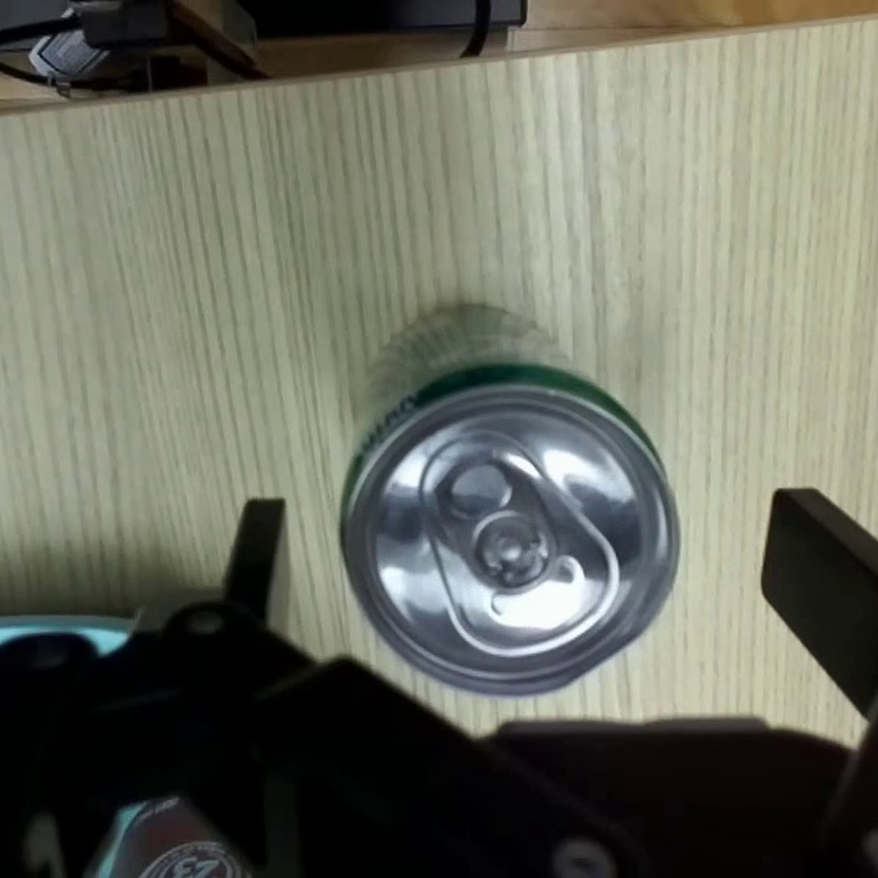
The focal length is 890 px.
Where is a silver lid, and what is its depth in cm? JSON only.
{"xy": [512, 516], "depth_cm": 15.0}
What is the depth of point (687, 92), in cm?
23.4
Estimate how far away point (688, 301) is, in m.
0.248
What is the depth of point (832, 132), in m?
0.236
